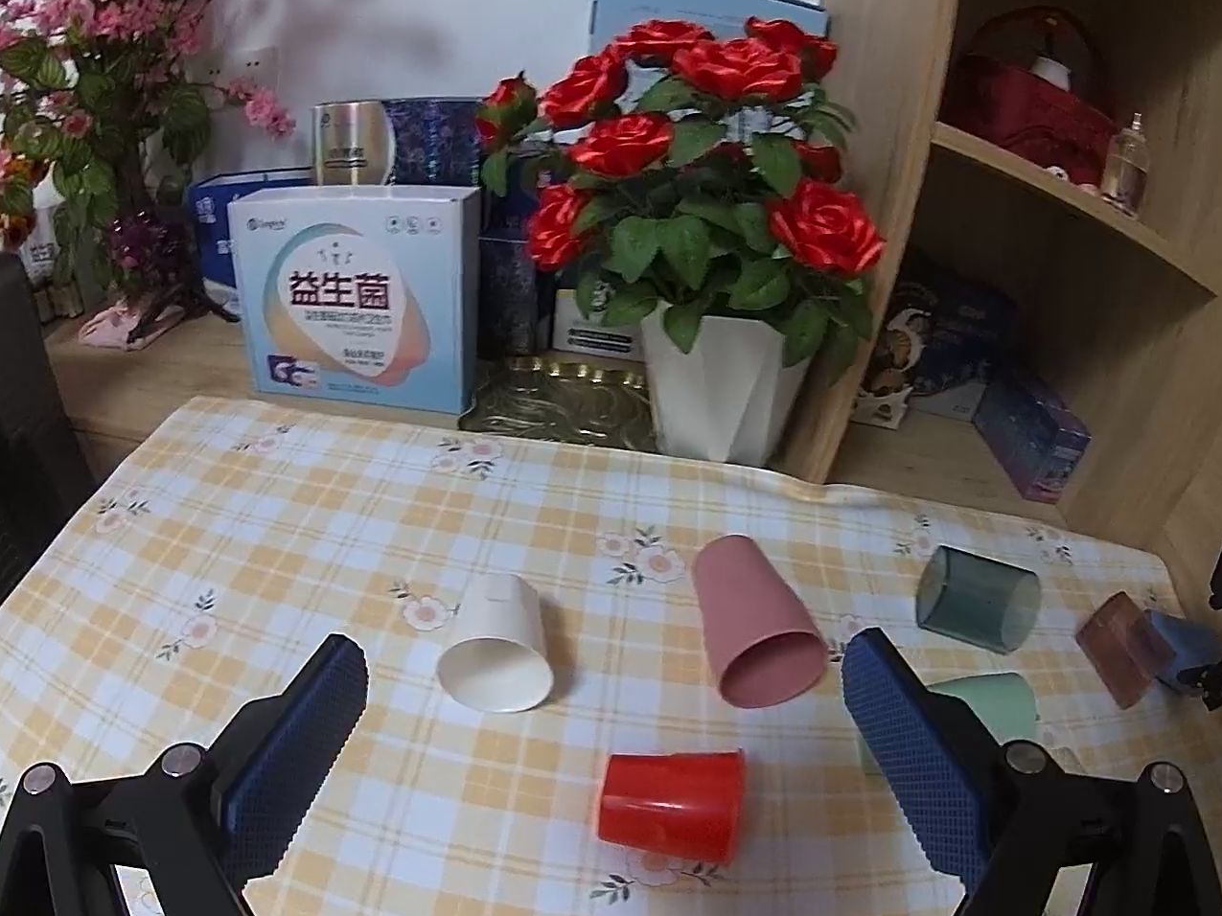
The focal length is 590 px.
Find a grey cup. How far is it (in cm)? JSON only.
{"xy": [977, 599], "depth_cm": 37.1}
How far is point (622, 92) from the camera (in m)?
0.358
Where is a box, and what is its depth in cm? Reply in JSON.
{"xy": [363, 300], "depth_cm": 54.8}
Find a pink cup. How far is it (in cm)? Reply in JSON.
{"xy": [759, 623], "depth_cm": 31.8}
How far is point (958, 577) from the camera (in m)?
0.377
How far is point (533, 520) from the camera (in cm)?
46.4
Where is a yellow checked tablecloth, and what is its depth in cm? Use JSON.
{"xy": [318, 520], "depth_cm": 43.0}
